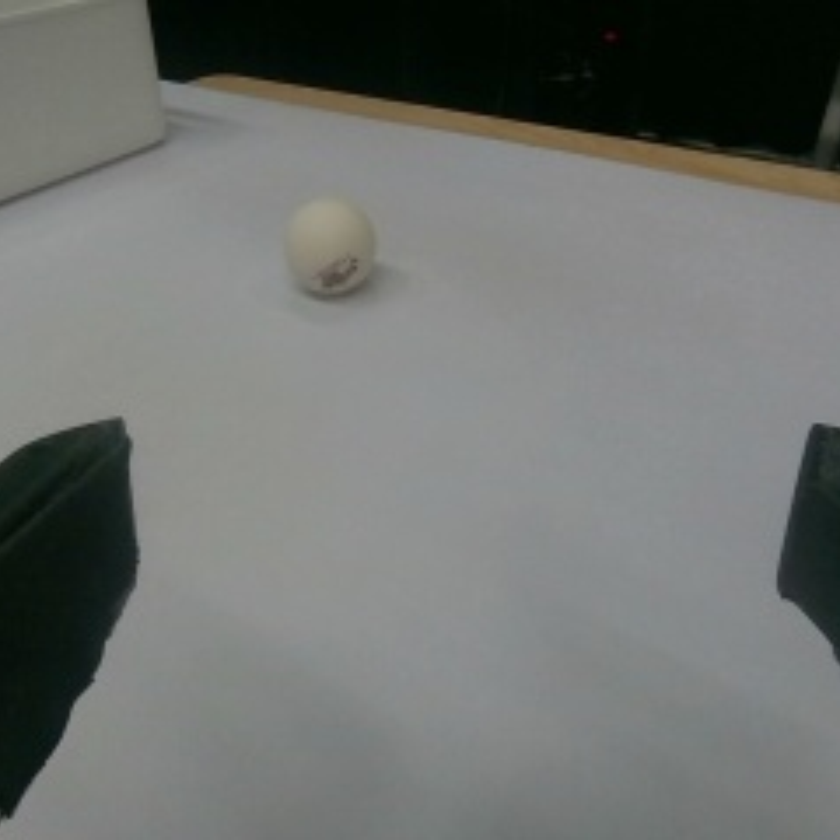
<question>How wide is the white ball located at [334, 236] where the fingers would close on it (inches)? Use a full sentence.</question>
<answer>The white ball located at [334, 236] is approximately 1.4 in in width.</answer>
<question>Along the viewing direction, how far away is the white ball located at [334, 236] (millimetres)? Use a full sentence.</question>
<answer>The white ball located at [334, 236] sits 311 mm from the camera.</answer>
